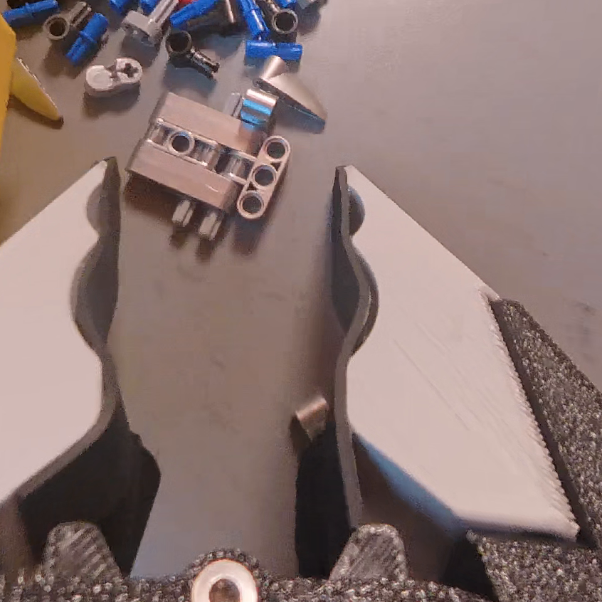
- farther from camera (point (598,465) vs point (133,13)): Point (133,13)
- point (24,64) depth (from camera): 145 millimetres
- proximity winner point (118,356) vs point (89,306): Point (89,306)
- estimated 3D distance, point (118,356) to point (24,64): 85 millimetres
